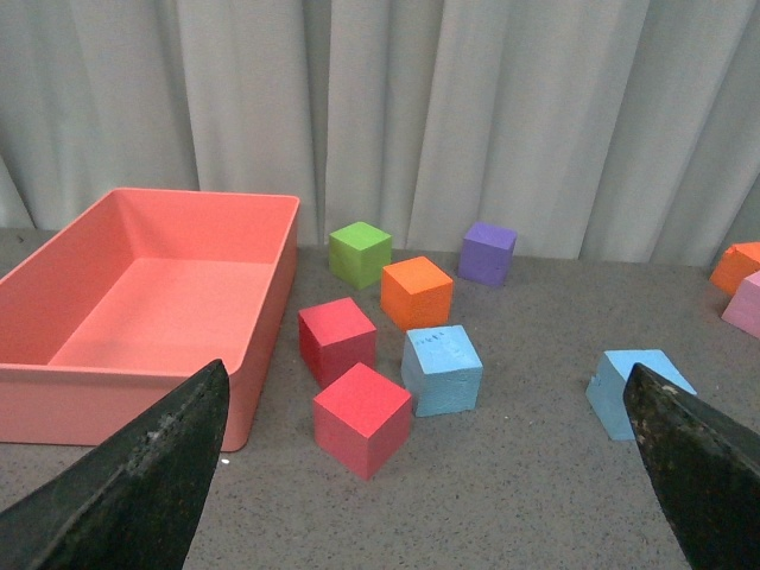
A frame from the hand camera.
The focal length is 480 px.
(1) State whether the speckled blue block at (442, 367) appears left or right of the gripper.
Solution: Right.
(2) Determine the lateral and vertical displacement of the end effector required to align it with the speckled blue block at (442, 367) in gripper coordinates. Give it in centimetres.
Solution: Right by 4.6 centimetres, down by 20.4 centimetres.
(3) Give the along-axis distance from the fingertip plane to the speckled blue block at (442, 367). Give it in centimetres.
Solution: 25.6 centimetres.
